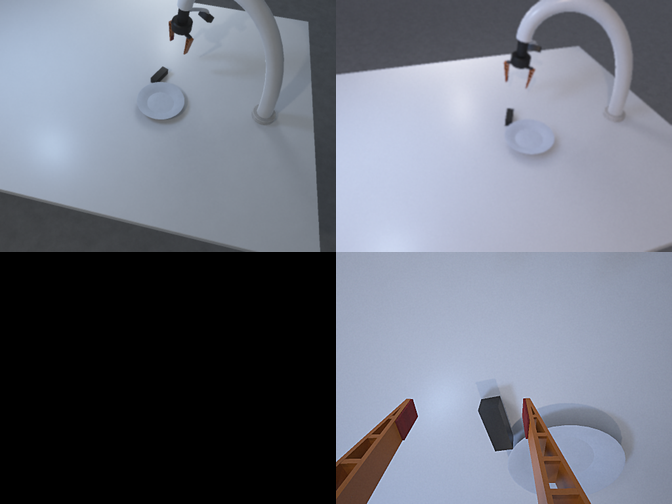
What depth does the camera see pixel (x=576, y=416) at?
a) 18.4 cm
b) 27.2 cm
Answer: b) 27.2 cm
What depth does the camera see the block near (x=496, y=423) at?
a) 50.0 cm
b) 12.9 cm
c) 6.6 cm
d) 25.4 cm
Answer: d) 25.4 cm
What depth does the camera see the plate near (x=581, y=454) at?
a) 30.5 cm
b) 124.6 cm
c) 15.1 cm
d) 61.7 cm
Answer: a) 30.5 cm
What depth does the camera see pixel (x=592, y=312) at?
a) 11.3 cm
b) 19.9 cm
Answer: b) 19.9 cm
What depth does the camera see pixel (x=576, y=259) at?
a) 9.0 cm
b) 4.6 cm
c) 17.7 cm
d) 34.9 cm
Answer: c) 17.7 cm
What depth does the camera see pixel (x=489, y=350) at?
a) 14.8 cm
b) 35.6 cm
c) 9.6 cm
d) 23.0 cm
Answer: d) 23.0 cm
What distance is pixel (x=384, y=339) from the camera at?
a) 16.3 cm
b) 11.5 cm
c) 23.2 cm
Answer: c) 23.2 cm
